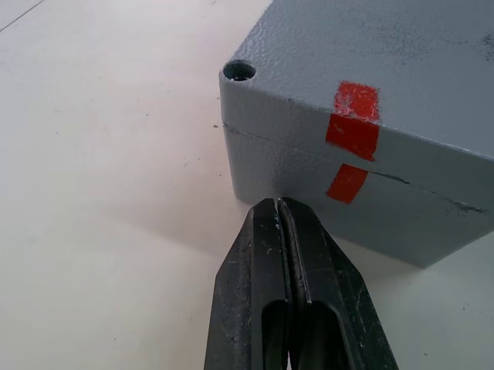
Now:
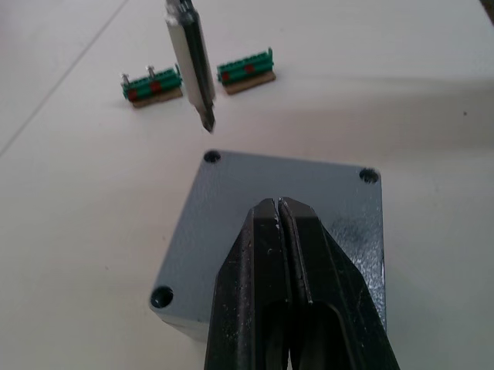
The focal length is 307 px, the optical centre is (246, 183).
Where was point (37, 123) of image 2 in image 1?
out of view
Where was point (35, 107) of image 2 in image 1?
out of view
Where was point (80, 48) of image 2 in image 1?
out of view
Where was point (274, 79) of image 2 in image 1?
out of view
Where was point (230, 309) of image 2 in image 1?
on the gripper
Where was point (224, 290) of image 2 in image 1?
on the gripper
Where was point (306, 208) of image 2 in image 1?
on the gripper
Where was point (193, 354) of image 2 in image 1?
[236, 220]
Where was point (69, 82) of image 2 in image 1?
out of view
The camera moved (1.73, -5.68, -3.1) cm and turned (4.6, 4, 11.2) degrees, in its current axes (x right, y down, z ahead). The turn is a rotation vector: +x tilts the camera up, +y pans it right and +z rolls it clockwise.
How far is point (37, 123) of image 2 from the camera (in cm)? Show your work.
Same point in image 1: out of view, so can't triangulate
Depth ≈ 25.7 cm
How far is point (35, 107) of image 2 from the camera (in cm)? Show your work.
Same point in image 1: out of view, so can't triangulate
Depth ≈ 27.1 cm
